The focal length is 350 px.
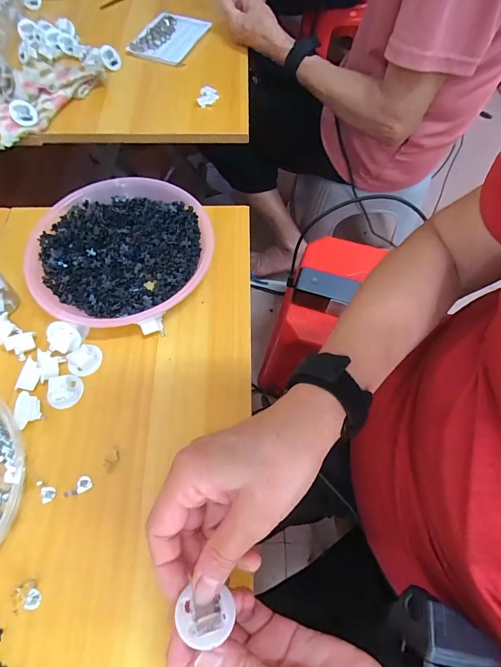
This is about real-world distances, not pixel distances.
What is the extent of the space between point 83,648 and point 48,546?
2.99 inches

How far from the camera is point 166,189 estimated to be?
41.3 centimetres

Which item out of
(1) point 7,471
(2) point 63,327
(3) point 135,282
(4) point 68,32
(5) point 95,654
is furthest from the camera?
(4) point 68,32

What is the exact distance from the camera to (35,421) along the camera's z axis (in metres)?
0.32

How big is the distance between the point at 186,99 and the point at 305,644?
0.72m

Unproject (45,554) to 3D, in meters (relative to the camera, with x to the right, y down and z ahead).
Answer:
(-0.164, 0.176, 0.286)

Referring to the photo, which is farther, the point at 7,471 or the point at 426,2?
the point at 426,2

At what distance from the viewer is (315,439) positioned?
20.2cm

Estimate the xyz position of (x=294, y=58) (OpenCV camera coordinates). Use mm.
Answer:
(69, -438, 554)

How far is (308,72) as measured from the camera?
537 millimetres

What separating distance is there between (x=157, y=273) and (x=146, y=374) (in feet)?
0.36

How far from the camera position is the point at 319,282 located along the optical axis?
607 millimetres

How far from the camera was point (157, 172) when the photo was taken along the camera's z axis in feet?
3.60

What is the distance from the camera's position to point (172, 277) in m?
0.37

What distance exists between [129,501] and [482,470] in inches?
10.63

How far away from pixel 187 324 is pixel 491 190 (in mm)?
281

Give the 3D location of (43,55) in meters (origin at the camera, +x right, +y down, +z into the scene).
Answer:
(-0.327, -0.440, 0.552)

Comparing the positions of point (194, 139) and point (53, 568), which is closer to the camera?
point (53, 568)

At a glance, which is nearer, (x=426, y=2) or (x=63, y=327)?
(x=63, y=327)

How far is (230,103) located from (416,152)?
0.34 m

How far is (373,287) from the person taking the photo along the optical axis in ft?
0.91

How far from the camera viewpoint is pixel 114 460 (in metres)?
0.31

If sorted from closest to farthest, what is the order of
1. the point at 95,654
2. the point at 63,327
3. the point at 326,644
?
the point at 326,644 < the point at 95,654 < the point at 63,327
